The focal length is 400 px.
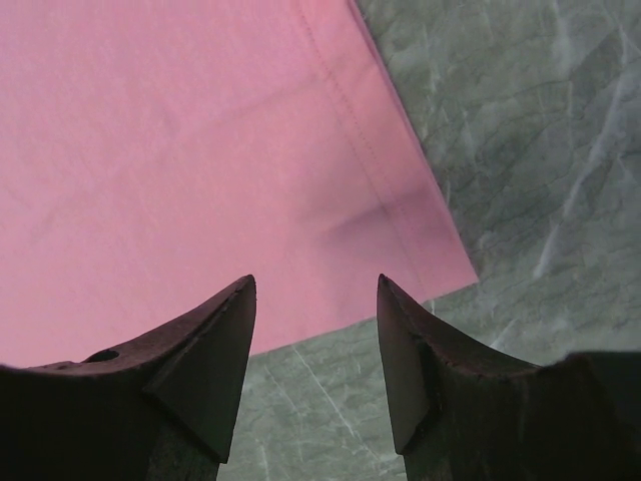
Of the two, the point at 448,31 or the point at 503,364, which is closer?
the point at 503,364

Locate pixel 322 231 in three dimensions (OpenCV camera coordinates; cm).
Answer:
(-0.3, -0.3, 18.3)

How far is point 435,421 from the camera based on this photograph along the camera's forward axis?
6.9cm

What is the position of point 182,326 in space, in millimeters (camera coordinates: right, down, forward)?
(-36, 21, 96)

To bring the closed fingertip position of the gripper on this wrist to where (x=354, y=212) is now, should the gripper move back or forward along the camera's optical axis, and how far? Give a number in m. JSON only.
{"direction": "forward", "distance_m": 0.027}

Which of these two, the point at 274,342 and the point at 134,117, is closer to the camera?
the point at 134,117

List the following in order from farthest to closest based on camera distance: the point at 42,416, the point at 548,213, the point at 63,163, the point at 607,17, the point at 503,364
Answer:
the point at 63,163 → the point at 548,213 → the point at 607,17 → the point at 503,364 → the point at 42,416

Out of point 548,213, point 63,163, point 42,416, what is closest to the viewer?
point 42,416

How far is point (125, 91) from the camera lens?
0.580 ft

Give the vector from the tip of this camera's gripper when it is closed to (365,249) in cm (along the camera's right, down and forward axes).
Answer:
(2.2, -1.4, 3.2)

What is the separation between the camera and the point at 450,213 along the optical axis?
0.554 feet

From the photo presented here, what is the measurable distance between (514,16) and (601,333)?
138 millimetres

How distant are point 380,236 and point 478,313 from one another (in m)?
0.06

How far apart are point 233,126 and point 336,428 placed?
0.17 meters

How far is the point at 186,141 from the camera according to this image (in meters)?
0.18

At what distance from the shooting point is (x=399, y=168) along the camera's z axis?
16.6 cm

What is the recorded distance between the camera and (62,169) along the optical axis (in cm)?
19.8

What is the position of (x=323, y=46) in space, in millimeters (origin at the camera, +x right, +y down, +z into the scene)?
(-2, -75, 154)

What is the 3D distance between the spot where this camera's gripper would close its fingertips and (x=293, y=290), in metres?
0.05

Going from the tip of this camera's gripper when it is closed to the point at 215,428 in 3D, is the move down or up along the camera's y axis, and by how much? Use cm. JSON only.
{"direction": "down", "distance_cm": 3.0}

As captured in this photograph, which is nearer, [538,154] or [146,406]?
[146,406]

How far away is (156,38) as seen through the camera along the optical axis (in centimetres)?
16.6

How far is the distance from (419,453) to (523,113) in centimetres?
12.9

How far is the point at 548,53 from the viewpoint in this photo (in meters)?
0.14

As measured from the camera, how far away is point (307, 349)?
8.19 inches

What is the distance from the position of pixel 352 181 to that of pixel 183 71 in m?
0.09

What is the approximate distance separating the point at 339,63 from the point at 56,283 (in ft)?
0.66
